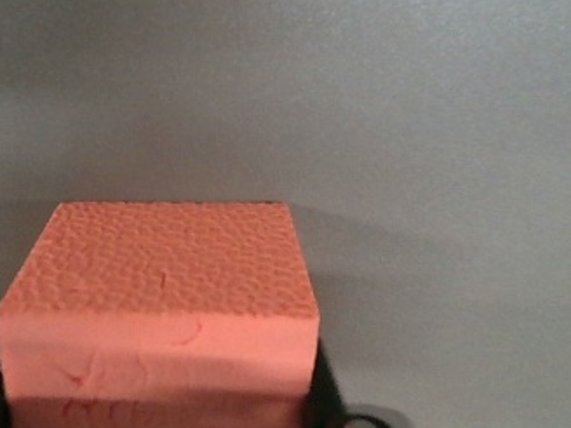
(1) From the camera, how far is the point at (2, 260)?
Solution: 6.5 inches
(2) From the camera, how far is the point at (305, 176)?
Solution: 6.4 inches
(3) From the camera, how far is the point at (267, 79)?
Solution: 6.1 inches
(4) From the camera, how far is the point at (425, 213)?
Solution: 6.7 inches
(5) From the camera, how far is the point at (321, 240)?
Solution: 6.7 inches
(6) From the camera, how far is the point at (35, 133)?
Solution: 6.0 inches
